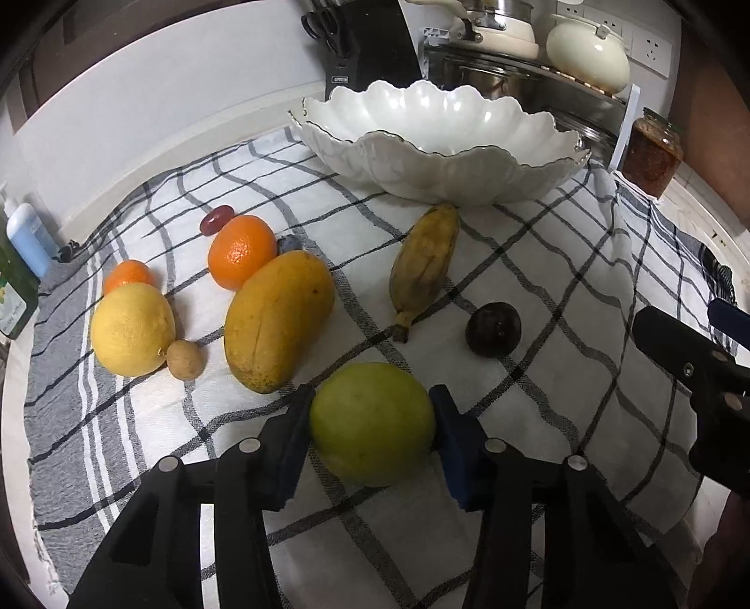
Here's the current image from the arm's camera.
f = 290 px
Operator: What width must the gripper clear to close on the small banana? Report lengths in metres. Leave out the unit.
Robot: 0.029
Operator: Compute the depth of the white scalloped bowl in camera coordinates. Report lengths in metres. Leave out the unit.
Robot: 0.288
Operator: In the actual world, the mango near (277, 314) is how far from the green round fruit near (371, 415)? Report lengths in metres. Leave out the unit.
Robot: 0.065
